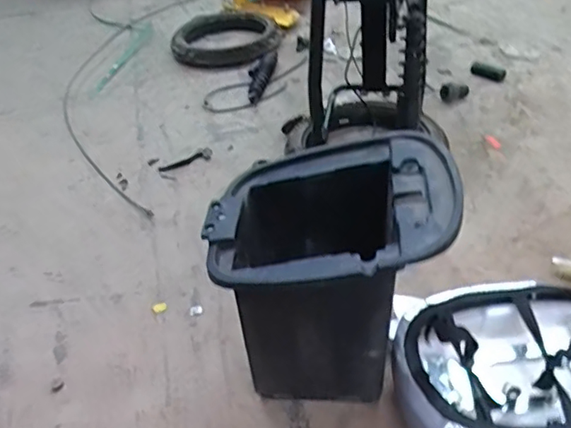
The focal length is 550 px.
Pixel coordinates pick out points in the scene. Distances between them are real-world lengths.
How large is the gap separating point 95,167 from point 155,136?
0.571 ft

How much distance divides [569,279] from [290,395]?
0.527 metres

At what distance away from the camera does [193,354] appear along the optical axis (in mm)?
908

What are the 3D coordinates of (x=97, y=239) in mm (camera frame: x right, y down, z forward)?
(-385, 51, 1128)

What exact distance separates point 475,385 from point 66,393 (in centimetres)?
61.1

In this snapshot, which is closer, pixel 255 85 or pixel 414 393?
pixel 414 393

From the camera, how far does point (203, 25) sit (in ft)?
6.045

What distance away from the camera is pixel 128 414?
83.4 centimetres

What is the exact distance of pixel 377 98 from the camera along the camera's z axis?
1.368 m

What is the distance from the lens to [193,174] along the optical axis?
4.162ft

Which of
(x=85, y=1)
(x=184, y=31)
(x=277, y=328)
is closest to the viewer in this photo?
(x=277, y=328)

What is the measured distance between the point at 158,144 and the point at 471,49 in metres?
0.984

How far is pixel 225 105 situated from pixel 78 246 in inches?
23.52

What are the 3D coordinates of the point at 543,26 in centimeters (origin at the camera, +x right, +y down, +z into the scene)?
(81.4, -59.2, 174.1)

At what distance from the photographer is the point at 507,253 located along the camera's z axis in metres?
1.027

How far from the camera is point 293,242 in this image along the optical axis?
2.714ft

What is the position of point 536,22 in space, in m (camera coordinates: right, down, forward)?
(0.800, -0.610, 1.763)

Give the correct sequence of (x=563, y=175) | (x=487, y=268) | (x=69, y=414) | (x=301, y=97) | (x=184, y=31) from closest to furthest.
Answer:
(x=69, y=414) < (x=487, y=268) < (x=563, y=175) < (x=301, y=97) < (x=184, y=31)

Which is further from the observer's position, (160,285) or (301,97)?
(301,97)

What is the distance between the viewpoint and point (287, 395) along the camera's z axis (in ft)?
2.688

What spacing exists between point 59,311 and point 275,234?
0.453m

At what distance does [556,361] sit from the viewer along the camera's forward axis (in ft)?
2.334

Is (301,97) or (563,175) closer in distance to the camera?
(563,175)
